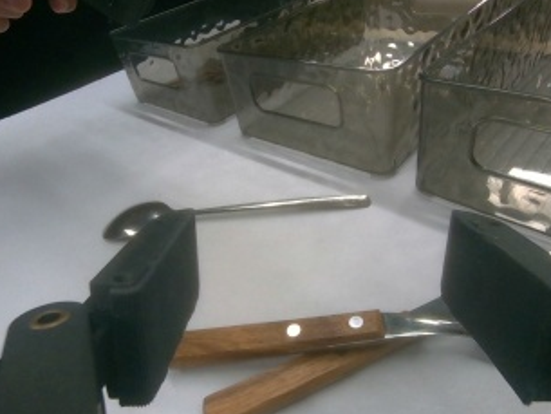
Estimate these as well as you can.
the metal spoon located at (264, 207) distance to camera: 267 mm
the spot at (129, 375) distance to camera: 69 mm
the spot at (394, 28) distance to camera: 465 mm
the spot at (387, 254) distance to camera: 218 mm
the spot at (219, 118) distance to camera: 376 mm
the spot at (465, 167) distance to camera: 216 mm
